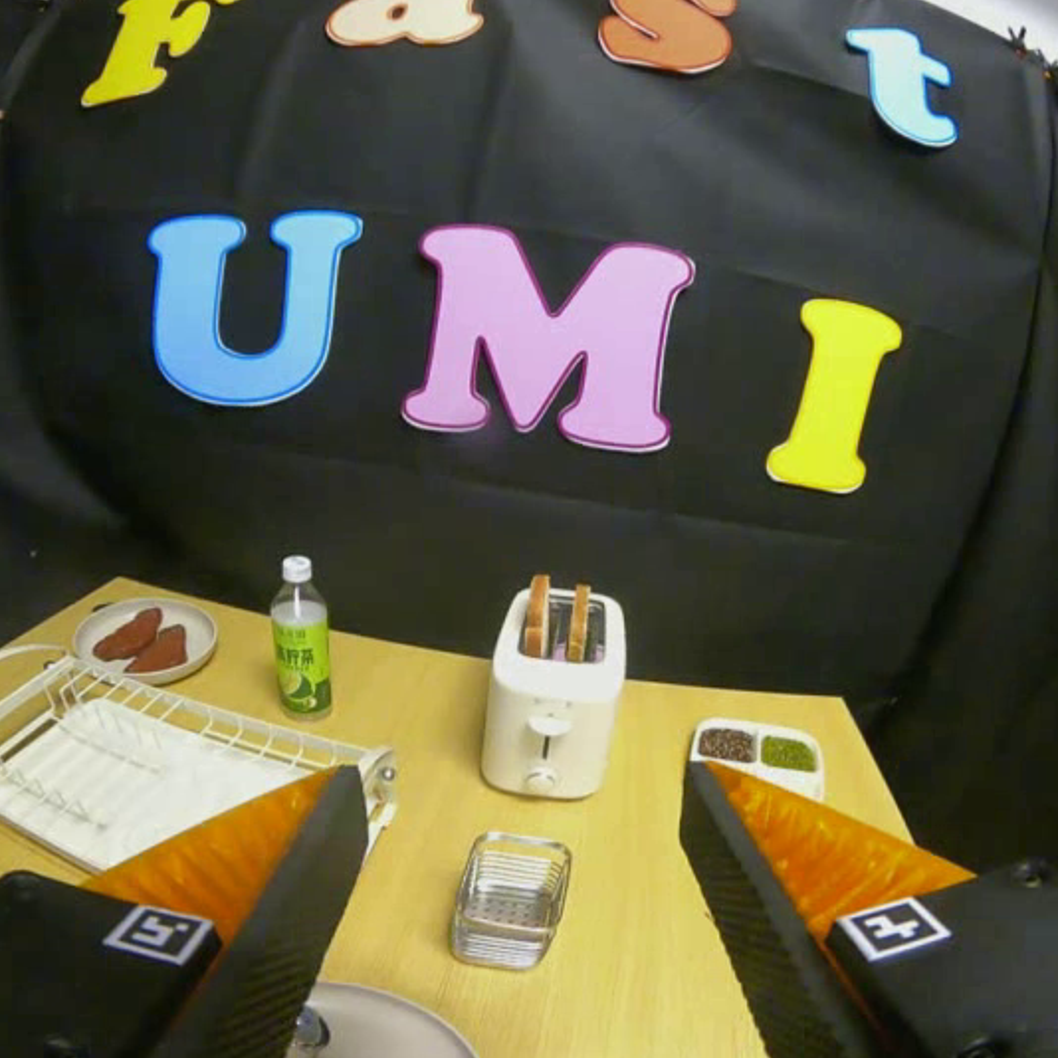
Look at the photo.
1. From the camera's view, does putting your hand on the right side of the green bottle at x=302, y=636 and pushing move the green bottle at x=302, y=636 toward the white toaster?
No.
2. If a vertical line swept across the image from right to left, which would it hit last: the green bottle at x=302, y=636 or the white toaster?
The green bottle.
3. Would the part of the white dish rack at x=123, y=755 survive a crop that discards the left half of the image?
No.
